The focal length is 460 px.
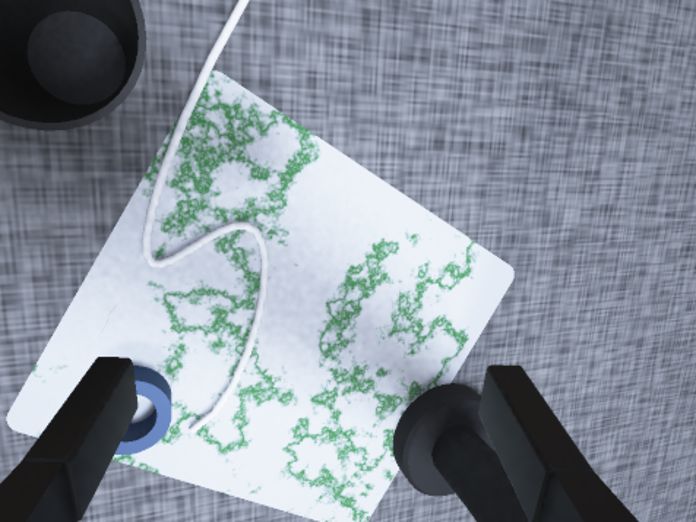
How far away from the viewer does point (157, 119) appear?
0.253 m

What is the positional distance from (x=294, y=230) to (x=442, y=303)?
134 mm

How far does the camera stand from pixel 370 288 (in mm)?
335

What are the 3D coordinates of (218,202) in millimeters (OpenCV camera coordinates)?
(-82, -37, 279)

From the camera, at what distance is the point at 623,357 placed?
0.454 m

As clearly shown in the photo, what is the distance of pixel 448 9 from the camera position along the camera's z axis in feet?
0.989

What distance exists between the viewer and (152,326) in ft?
0.931

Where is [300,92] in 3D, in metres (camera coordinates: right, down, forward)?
(-0.030, -0.106, 0.280)

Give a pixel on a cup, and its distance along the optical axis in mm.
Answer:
[29,21], 210 mm

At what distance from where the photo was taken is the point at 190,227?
0.276m

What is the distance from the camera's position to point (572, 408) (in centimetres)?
44.6

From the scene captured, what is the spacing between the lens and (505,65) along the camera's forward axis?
0.328 m
